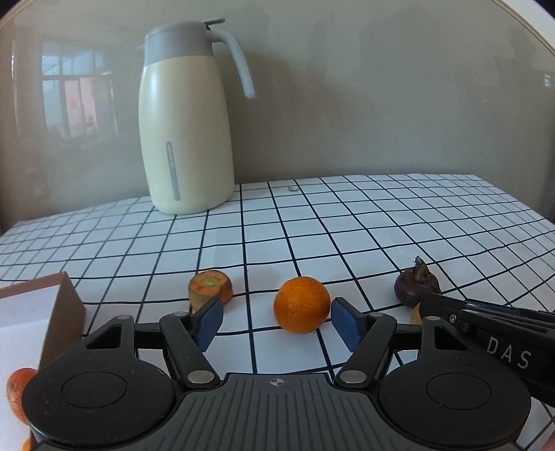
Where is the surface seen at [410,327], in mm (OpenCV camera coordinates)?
(51, 34, 85)

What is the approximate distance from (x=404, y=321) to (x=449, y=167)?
0.491 m

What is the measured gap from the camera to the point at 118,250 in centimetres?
26.6

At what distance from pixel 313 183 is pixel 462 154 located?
0.394 meters

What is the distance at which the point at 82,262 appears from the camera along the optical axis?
245mm

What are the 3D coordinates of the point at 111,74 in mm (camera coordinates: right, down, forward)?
(-286, -285, 310)

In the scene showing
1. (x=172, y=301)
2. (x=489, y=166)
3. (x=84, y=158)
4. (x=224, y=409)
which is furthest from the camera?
(x=489, y=166)

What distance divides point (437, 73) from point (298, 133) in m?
0.339

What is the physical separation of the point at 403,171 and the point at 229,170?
1.158 feet

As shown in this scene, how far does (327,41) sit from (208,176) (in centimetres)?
31.0

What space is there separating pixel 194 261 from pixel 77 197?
37.1 centimetres

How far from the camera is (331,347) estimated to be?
0.516 ft

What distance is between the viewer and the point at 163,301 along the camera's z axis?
0.650ft

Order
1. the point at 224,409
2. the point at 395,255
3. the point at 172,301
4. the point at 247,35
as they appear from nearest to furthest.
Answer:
the point at 224,409
the point at 172,301
the point at 395,255
the point at 247,35

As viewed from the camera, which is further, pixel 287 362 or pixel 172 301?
pixel 172 301

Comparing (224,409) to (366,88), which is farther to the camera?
(366,88)

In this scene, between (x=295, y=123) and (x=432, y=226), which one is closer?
(x=432, y=226)

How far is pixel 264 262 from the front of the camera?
24.2cm

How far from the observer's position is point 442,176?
46.0 centimetres

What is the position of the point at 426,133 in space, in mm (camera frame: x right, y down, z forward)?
(310, -220, 441)

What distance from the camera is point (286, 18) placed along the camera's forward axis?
313 millimetres

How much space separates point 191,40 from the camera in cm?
23.7

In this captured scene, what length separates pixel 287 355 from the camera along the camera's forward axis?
155mm
